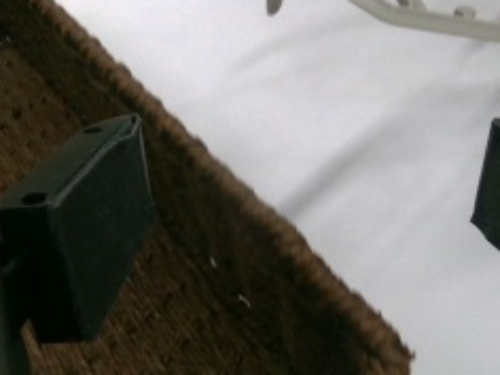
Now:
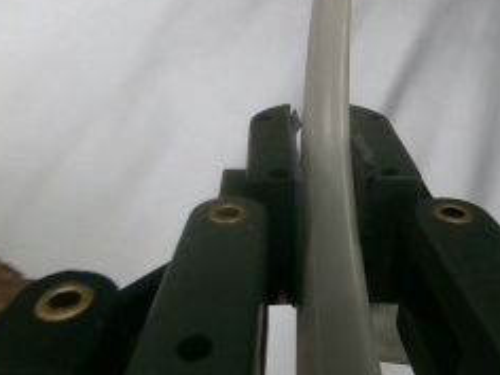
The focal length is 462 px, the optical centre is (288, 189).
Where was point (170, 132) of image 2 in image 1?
[287, 83]
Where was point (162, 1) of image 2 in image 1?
out of view
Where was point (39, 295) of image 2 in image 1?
on the gripper
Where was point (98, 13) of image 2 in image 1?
out of view
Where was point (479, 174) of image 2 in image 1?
out of view
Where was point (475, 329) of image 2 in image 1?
on the gripper
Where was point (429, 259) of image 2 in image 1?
on the gripper
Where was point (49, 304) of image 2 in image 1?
on the gripper
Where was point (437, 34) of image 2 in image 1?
out of view
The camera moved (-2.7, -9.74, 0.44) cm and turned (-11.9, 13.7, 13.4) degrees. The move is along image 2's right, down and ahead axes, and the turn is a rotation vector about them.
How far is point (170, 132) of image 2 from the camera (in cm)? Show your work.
In image 1: (287, 83)
Lens distortion: small
Without the rotation = (287, 83) rotated by (11.9, -13.7, -13.4) degrees = (131, -13)
Shift in y = -13 − 132 = -145 px
Pixels from centre = -13 − 189 = -202 px
Depth = (focal length × move down − pixels from centre × move ahead) / shift = (462 × (-9.74) − (-202) × 0.44) / (-145) = (-4499.88 − (-88.88)) / (-145) = -4411 / (-145) = 30.4 cm
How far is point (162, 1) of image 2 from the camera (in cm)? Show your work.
In image 1: out of view, so can't triangulate
Estimated depth ≈ 34.7 cm
